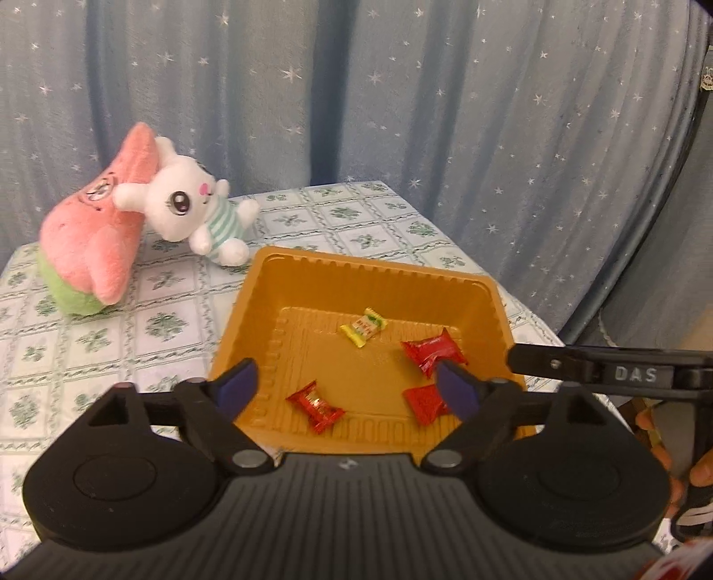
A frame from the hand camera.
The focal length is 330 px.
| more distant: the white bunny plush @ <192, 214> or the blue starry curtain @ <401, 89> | the blue starry curtain |
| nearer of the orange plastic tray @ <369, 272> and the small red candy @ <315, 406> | the small red candy |
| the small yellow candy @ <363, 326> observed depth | 0.36 m |
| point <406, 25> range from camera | 0.49 m |
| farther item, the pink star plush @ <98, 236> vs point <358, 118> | point <358, 118> |
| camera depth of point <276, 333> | 0.36 m |
